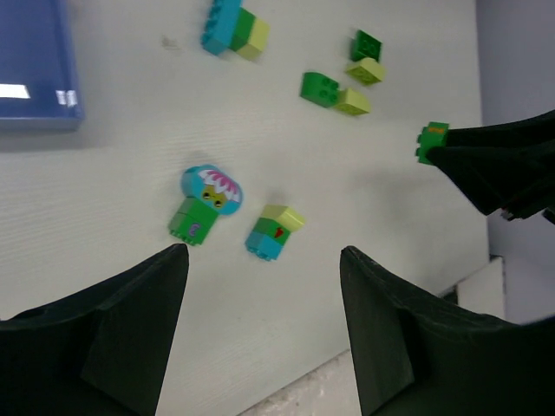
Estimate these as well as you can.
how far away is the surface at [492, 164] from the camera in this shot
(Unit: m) Roughly 0.290 m from the viewpoint.
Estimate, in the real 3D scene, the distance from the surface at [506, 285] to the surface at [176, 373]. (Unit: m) approx 0.762 m
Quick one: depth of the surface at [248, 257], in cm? 41.1 cm.
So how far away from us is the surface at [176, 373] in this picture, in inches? Close to 14.7 in.
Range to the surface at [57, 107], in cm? Looks like 29.5 cm.
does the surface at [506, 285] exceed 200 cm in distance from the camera No.
